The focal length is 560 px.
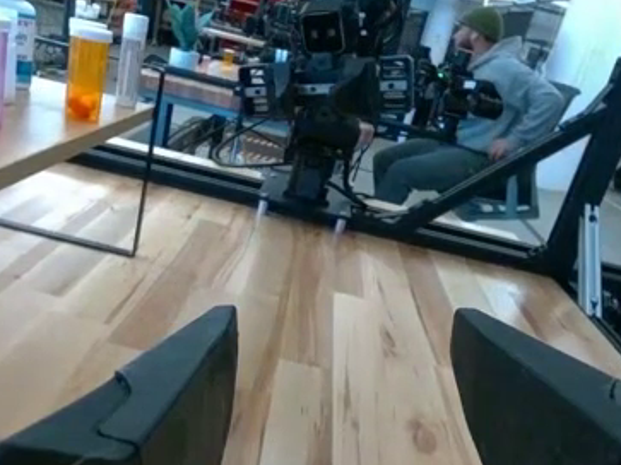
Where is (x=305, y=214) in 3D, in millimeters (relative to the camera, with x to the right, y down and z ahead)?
(-8, -24, 752)

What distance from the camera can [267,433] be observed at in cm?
35.6

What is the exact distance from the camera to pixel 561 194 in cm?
81.5

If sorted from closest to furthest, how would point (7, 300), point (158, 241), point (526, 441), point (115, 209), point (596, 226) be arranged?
point (526, 441), point (7, 300), point (158, 241), point (115, 209), point (596, 226)

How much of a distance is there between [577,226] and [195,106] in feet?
4.27

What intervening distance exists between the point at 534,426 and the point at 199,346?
0.163 feet

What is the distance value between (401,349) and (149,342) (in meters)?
0.22

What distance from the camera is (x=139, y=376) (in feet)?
0.24

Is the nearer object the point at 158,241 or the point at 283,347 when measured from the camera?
the point at 283,347

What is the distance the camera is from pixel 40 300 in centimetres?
43.3

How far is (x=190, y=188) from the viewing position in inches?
30.08

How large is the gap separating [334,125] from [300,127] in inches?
1.81

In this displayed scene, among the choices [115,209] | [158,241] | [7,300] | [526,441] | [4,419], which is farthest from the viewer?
[115,209]

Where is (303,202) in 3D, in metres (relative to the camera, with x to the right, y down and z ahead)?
(-0.010, -0.041, 0.758)

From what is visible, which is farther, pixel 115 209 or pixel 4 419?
pixel 115 209

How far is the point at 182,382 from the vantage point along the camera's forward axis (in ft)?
0.24

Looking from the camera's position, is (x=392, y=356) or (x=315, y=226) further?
(x=315, y=226)

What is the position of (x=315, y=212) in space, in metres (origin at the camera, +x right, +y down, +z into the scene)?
(0.006, -0.026, 0.749)

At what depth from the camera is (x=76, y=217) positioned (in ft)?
1.94

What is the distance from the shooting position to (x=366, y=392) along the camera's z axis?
42.2cm

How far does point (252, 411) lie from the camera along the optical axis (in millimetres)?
372

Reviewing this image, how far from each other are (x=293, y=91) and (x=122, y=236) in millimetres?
258

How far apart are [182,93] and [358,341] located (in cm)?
143.7
